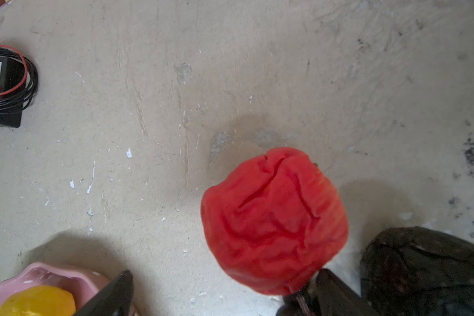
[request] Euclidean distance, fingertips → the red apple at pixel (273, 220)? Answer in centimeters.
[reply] 4 cm
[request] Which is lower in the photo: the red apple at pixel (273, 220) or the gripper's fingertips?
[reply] the gripper's fingertips
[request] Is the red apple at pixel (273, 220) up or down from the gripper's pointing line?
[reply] up
